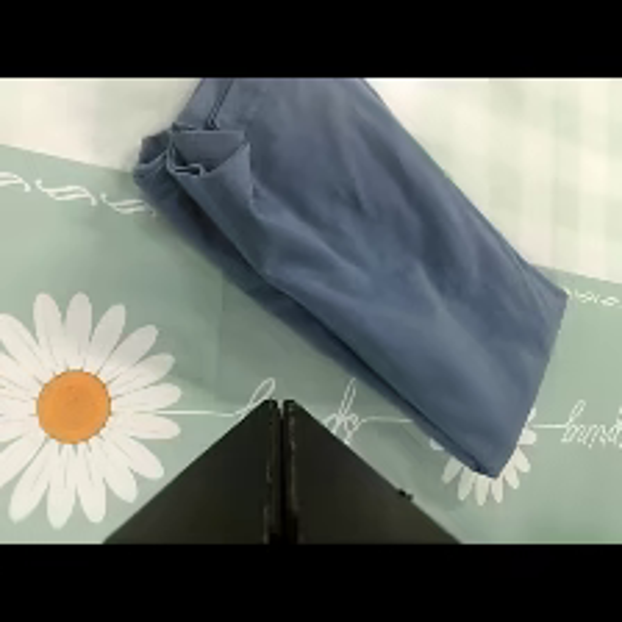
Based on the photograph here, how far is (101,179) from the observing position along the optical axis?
1.209 feet

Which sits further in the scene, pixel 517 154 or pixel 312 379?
pixel 517 154

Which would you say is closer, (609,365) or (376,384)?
(376,384)

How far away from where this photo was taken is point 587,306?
1.968 ft

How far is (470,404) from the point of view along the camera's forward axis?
1.548 feet

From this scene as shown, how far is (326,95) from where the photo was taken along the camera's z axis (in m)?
0.456

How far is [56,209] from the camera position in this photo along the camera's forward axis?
35.4cm

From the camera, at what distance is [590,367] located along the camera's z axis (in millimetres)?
595

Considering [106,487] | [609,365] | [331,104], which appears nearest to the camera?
[106,487]

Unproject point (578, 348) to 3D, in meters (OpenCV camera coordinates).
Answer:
(0.256, 0.023, 0.589)

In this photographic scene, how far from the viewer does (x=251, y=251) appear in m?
0.409

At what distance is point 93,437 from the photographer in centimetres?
35.5

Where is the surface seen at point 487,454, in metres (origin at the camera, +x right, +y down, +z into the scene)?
(0.143, 0.096, 0.483)

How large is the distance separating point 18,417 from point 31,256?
83 mm

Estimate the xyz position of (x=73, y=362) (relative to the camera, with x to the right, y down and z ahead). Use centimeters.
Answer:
(-11.4, 2.1, 35.2)

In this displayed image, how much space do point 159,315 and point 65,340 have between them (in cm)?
5.5

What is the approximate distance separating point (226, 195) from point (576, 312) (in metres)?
0.357

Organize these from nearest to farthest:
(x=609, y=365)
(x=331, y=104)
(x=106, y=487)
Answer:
(x=106, y=487) → (x=331, y=104) → (x=609, y=365)

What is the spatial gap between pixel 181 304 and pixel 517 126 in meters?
0.347

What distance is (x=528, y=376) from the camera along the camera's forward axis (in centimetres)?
53.2

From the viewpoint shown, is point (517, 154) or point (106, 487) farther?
point (517, 154)

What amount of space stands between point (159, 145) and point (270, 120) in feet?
0.266

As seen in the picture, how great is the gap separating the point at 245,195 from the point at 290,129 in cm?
6.9
